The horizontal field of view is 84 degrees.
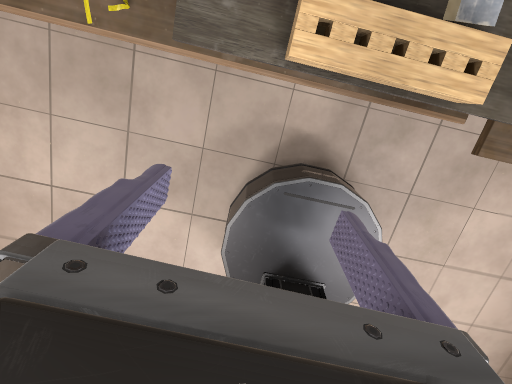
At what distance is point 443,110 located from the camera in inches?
24.73

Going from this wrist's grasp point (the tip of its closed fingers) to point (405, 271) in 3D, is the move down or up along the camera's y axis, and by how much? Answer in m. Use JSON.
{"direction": "down", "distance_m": 0.027}

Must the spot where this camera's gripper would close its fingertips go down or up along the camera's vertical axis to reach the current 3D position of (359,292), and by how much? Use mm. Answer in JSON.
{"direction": "down", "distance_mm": 40}

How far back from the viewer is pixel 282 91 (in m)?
1.086

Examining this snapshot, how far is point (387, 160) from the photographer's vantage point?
117.7cm

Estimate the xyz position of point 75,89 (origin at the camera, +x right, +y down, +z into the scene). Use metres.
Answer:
(-0.684, -0.388, 1.082)

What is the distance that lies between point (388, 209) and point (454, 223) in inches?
12.33

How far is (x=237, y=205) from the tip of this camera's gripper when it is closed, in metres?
0.862

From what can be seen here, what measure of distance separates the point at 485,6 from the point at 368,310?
19.94 inches

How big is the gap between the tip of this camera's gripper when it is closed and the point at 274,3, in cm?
33.4

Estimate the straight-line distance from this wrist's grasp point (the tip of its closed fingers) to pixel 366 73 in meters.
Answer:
0.284

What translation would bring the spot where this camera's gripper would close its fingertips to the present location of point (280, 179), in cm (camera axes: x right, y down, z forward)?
(8.5, -5.1, 78.7)

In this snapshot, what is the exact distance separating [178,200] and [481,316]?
5.289 feet

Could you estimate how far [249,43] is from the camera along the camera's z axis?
1.324ft

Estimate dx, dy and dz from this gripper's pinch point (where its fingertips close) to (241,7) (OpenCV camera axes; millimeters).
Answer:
(-19, -260, 203)

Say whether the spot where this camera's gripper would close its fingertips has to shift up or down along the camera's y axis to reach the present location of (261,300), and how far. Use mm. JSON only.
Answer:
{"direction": "down", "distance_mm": 18}

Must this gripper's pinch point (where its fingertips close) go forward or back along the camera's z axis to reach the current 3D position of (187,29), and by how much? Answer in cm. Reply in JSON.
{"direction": "forward", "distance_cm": 21.2}

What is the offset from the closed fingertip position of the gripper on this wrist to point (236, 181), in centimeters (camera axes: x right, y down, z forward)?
(-8.1, -5.3, 102.1)

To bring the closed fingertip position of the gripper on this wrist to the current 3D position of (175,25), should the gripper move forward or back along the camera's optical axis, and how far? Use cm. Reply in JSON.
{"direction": "forward", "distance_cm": 21.0}

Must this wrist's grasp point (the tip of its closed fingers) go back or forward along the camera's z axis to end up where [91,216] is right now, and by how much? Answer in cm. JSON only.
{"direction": "back", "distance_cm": 8.4}
